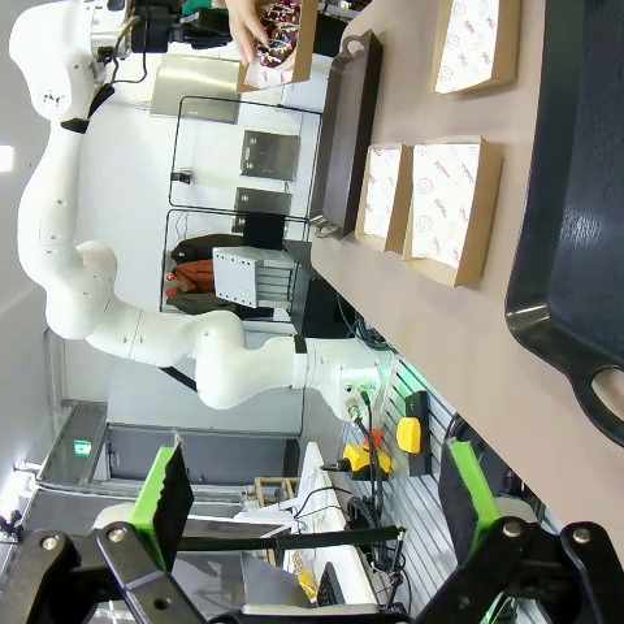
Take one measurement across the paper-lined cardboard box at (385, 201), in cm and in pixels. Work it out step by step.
Actual size ≈ 14.9 cm
Endpoints: (378, 248), (394, 143)
Size in pixels = √((394 − 378)² + (248 − 143)²) = 106 px
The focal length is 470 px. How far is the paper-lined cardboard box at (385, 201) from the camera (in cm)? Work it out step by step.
Distance from the camera = focal length × actual size ÷ size in pixels = 470 × 14.9 ÷ 106 = 66.1 cm
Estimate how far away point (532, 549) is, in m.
0.088
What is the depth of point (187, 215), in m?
4.114
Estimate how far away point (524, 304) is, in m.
0.335
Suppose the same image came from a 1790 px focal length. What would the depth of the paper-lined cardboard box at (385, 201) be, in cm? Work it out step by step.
Distance from the camera = focal length × actual size ÷ size in pixels = 1790 × 14.9 ÷ 106 = 251.6 cm
